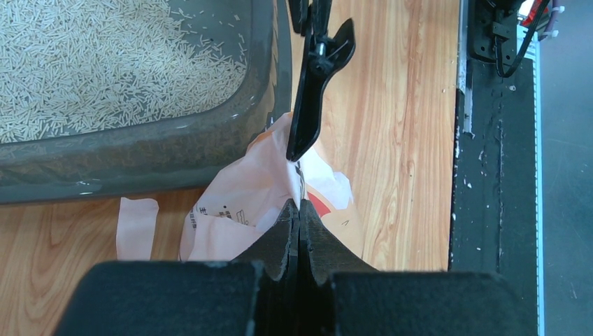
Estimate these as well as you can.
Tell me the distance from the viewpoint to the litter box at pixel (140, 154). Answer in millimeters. It's roughly 181 mm from the lens.
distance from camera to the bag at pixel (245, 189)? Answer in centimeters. It's roughly 18.4 cm from the lens.
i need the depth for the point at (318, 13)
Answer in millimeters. About 129 mm.
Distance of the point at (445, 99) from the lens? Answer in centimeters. Approximately 36.7 cm.
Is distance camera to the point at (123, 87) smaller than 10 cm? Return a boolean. false
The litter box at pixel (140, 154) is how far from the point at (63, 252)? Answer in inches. Roughly 5.4 in.
